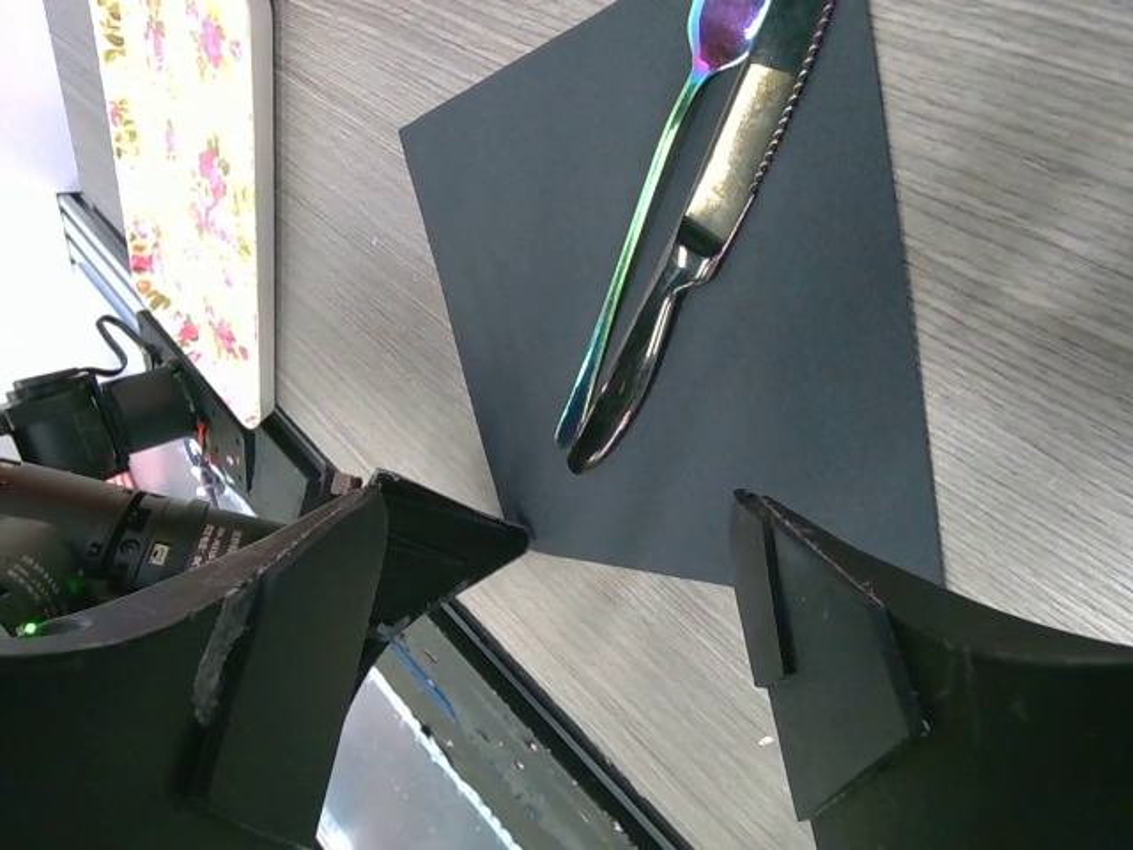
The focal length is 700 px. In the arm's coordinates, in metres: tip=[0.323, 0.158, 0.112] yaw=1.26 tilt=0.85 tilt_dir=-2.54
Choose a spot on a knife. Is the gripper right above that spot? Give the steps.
Knife: at (765, 92)
Going straight down, the gripper lands at: (775, 392)
Offset right in the picture: about -0.011 m
Offset up in the picture: about 0.086 m
Picture right, in the arm's axes = (cos(yaw), sin(yaw)) = (cos(1.26), sin(1.26)) = (0.306, 0.952)
Picture up, in the arm's axes = (-sin(yaw), cos(yaw)) = (-0.952, 0.306)
Move = offset right * picture right + offset up * picture up = -0.011 * (0.306, 0.952) + 0.086 * (-0.952, 0.306) = (-0.085, 0.016) m
New position = tip + move = (0.323, 0.158) + (-0.085, 0.016) = (0.238, 0.174) m
Distance to move = sqrt((-0.085)^2 + 0.016^2) = 0.086 m
Lined up (within 0.02 m)? 0.086 >= 0.02, so no
